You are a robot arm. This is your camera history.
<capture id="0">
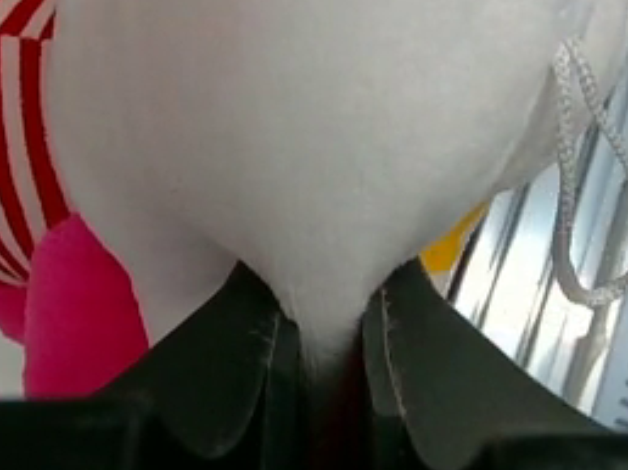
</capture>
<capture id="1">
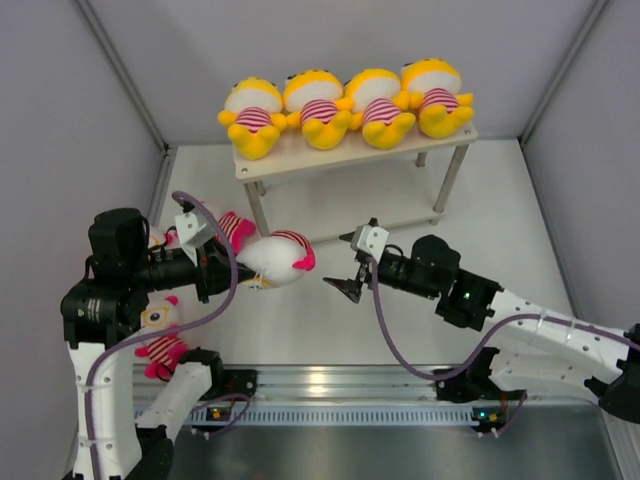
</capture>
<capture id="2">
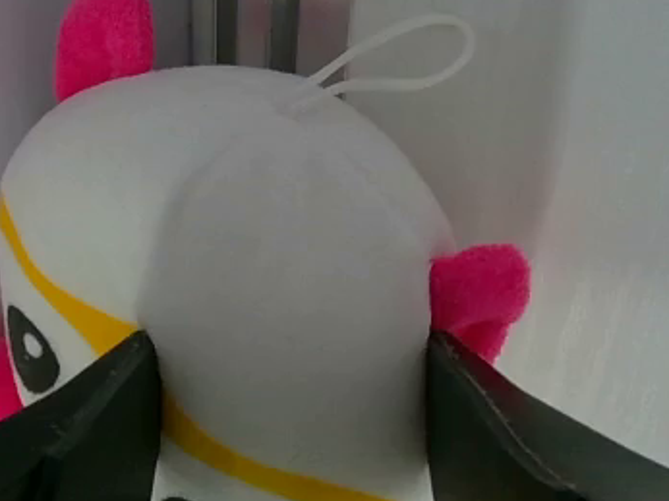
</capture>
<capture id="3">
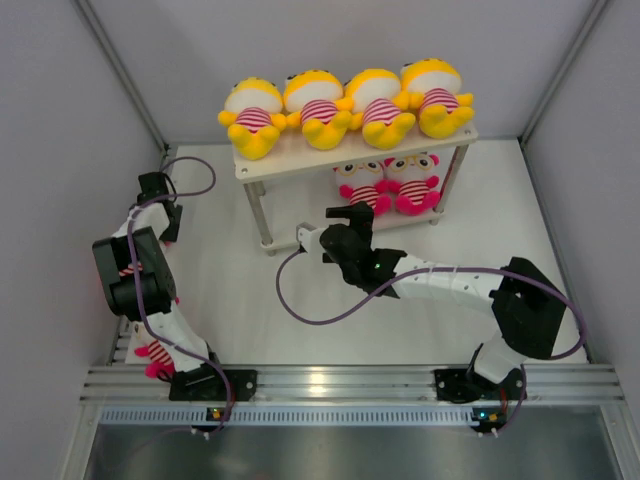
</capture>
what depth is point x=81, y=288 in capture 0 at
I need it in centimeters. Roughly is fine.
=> 14 cm
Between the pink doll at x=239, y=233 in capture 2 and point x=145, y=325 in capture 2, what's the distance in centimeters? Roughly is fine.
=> 2 cm
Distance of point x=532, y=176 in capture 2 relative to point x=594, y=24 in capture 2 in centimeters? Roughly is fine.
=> 3 cm
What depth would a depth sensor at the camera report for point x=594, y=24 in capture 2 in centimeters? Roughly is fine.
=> 14 cm
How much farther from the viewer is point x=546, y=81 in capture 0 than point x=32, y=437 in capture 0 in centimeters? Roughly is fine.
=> 8 cm
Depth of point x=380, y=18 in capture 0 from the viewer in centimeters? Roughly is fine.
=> 10 cm
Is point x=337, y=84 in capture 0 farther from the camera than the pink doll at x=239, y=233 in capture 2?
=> No
